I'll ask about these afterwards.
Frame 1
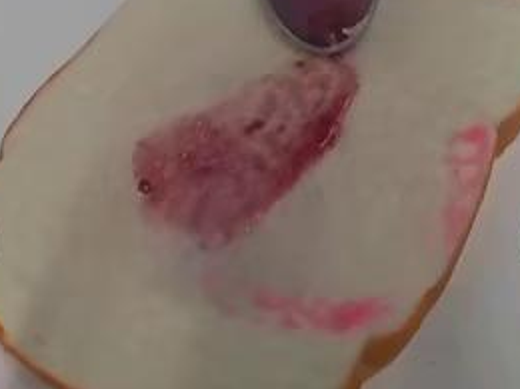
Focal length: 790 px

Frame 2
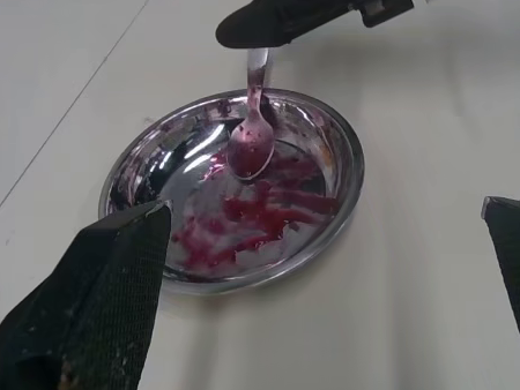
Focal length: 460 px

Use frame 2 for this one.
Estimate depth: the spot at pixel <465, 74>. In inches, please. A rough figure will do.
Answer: 11
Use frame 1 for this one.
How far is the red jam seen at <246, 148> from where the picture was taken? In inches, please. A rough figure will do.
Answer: 7
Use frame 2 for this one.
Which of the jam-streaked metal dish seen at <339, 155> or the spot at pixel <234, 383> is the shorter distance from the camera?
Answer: spot at pixel <234, 383>
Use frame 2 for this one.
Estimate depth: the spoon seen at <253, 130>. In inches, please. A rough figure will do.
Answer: 10
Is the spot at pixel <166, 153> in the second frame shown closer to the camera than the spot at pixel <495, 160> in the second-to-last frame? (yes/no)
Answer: No.
